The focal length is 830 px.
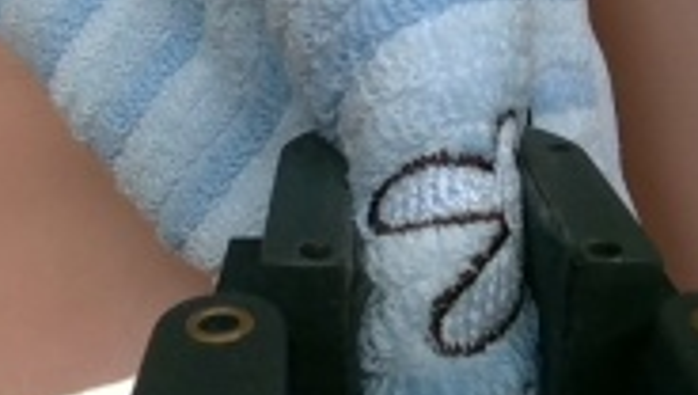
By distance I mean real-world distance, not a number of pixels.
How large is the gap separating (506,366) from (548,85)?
1.39 inches

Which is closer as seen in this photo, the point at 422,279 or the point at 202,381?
the point at 202,381

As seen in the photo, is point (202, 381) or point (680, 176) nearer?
point (202, 381)

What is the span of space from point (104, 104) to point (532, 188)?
0.179 ft

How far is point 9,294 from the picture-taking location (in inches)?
7.26

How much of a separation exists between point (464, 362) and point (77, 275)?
4.97 inches

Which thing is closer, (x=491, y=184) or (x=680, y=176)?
(x=491, y=184)

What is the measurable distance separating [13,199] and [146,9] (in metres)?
0.11

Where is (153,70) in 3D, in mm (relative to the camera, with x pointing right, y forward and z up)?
(-24, 101, 16)

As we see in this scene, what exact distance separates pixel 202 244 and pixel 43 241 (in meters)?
0.10

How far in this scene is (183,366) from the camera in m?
0.07

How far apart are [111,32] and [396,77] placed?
1.54 inches

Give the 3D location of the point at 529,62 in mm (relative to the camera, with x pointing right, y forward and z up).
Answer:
(21, 95, 16)

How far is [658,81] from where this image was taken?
0.16m

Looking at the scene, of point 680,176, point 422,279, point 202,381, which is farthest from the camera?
point 680,176

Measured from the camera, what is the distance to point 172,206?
104mm

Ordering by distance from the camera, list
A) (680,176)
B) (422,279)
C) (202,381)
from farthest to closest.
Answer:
(680,176), (422,279), (202,381)

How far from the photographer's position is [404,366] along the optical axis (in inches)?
3.29

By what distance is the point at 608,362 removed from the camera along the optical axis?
7.8cm

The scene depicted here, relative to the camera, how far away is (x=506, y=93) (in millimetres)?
89

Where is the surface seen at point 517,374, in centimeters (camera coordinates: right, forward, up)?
(1.7, 8.5, -1.8)

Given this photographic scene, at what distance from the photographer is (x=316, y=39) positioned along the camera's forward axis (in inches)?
3.42

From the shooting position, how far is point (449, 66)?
85 mm
